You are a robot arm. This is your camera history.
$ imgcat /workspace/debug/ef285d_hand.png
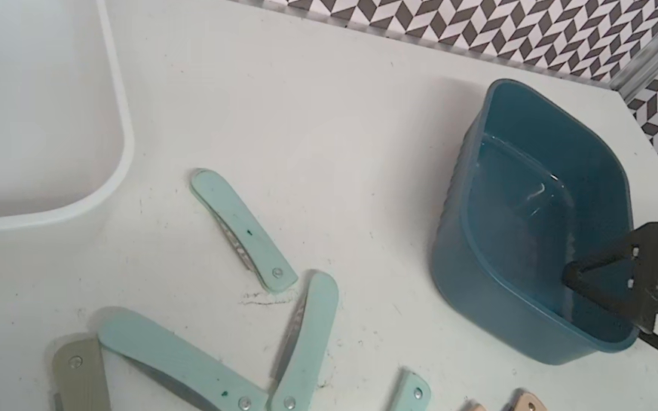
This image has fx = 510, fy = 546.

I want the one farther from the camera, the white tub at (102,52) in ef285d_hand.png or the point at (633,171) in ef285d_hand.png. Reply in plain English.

That would be the point at (633,171) in ef285d_hand.png.

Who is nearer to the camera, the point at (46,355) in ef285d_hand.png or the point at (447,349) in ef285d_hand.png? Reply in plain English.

The point at (46,355) in ef285d_hand.png.

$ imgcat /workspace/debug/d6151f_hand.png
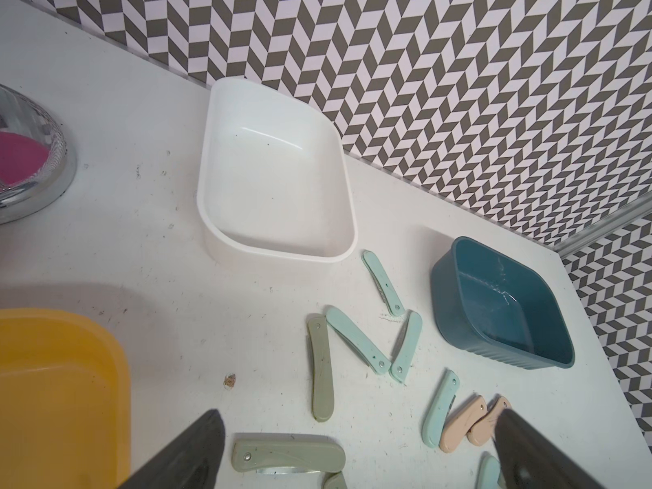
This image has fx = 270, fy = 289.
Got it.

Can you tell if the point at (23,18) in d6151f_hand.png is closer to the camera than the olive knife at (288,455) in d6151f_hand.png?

No.

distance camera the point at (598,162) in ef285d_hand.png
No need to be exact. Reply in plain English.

It's roughly 49 cm from the lens.

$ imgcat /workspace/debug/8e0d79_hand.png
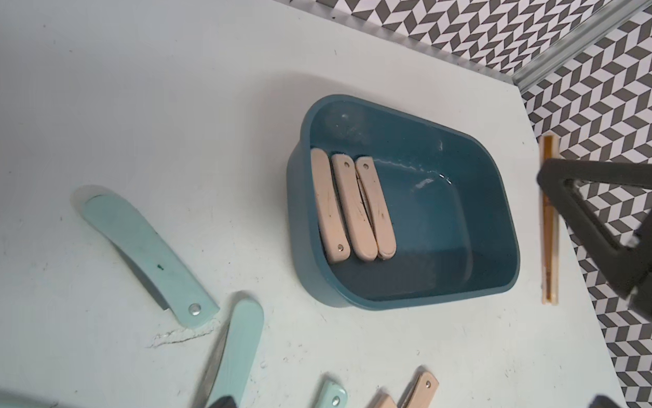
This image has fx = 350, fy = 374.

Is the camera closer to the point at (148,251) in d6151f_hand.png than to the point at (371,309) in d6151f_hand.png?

Yes.

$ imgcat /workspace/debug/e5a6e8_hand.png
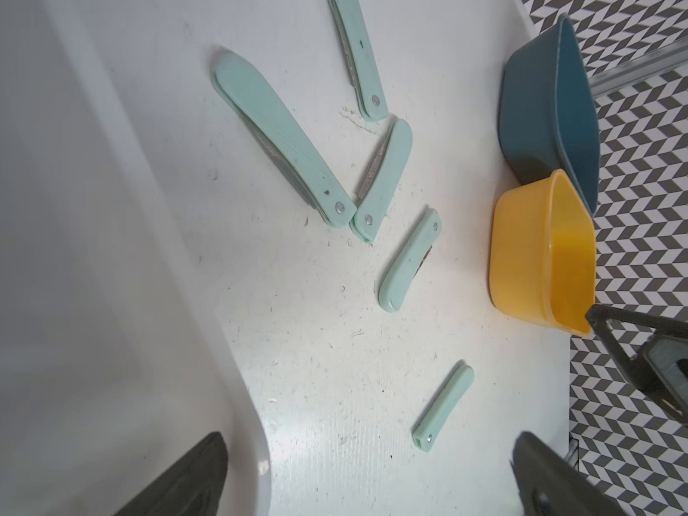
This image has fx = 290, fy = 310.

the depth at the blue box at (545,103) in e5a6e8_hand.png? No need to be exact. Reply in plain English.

Estimated at 33 cm.

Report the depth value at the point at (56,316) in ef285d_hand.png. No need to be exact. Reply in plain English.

About 28 cm.

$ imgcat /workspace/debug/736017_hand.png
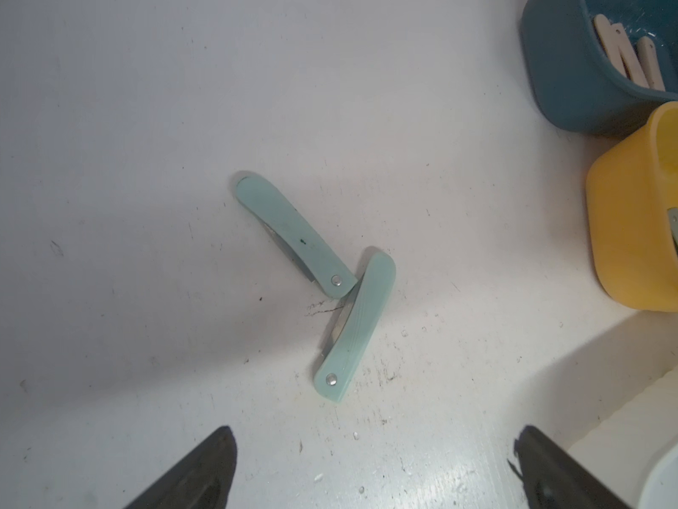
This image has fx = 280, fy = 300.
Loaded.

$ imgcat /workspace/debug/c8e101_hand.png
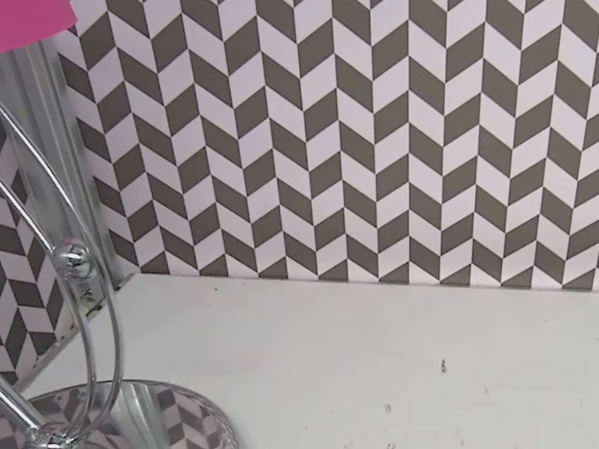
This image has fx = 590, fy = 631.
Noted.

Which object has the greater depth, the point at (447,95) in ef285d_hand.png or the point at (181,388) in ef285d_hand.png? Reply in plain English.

The more distant is the point at (447,95) in ef285d_hand.png.

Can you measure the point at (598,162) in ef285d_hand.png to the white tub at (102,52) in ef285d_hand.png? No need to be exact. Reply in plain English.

roughly 44 cm

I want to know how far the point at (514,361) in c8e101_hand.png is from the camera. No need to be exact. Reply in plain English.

The point at (514,361) in c8e101_hand.png sits about 39 cm away.

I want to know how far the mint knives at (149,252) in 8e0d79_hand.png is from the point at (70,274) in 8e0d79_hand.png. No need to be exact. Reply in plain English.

4 cm

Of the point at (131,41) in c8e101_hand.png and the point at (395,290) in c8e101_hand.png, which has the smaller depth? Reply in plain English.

It looks like the point at (395,290) in c8e101_hand.png is nearer.

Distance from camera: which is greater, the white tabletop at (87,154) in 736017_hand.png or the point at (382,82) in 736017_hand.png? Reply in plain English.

The point at (382,82) in 736017_hand.png sits farther back.

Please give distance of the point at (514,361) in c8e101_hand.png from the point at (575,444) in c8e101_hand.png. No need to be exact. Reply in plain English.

I'd say 8 cm.

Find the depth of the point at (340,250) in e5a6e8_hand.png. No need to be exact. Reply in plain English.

I'd say 20 cm.

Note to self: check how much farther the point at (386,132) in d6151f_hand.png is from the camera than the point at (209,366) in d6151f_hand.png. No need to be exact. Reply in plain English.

By about 26 cm.

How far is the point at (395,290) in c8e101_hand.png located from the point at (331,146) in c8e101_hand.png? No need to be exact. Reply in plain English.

Looks like 13 cm.

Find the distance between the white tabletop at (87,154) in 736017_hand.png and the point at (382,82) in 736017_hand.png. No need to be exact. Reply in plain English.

roughly 21 cm

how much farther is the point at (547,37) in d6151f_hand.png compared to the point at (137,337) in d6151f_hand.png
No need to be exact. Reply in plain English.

The point at (547,37) in d6151f_hand.png is 15 cm farther back.

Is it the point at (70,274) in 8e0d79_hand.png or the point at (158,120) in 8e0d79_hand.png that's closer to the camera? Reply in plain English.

It looks like the point at (70,274) in 8e0d79_hand.png is nearer.

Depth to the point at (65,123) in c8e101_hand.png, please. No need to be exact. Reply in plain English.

Depth: 57 cm.

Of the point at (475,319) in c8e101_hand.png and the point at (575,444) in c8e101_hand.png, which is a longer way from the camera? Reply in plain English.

That's the point at (475,319) in c8e101_hand.png.

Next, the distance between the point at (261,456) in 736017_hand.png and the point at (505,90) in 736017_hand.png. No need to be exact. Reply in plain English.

approx 35 cm

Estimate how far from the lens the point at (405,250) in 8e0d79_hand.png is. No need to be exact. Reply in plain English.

It's 36 cm away.

